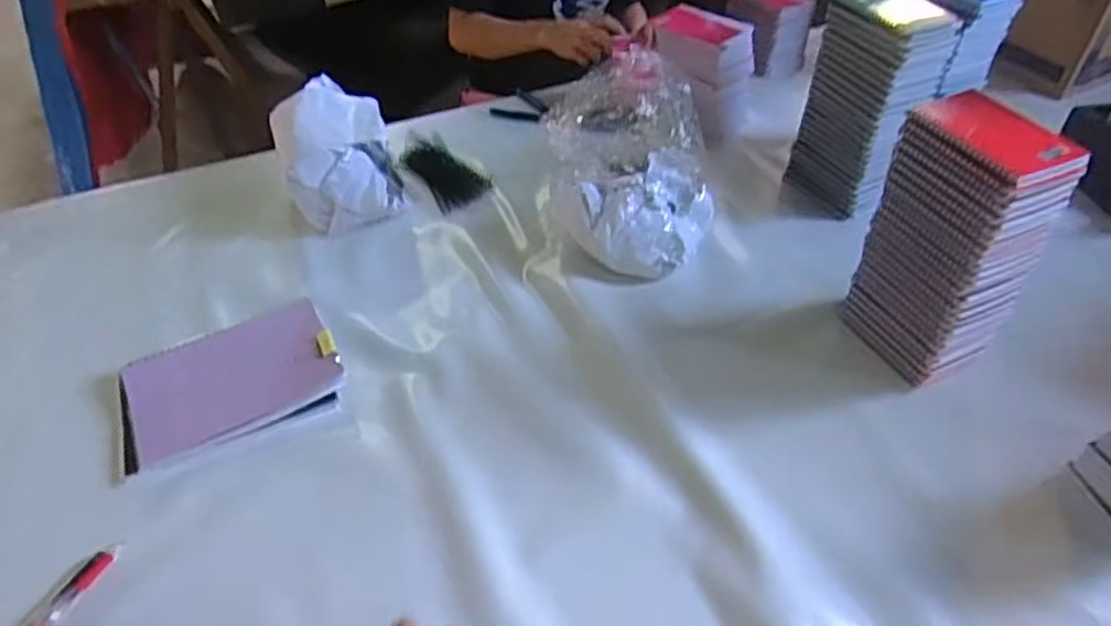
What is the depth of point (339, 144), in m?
0.961
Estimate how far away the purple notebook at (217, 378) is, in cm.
80.8
